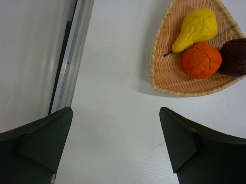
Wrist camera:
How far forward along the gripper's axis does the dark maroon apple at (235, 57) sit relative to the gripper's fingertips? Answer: 0.133 meters
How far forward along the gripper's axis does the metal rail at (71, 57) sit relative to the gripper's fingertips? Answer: 0.186 meters
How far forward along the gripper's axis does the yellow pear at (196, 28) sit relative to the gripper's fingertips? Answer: 0.179 meters
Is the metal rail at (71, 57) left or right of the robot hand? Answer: left
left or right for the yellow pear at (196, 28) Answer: right
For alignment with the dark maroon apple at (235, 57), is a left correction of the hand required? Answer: no
